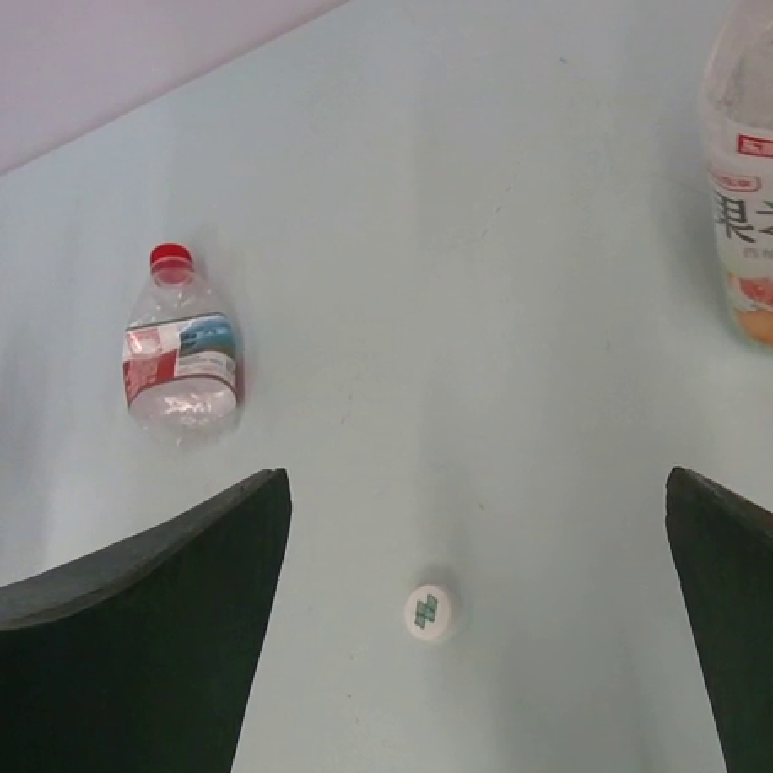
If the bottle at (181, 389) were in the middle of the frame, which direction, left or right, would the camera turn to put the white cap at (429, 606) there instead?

right

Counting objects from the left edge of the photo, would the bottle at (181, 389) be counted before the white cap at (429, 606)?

yes

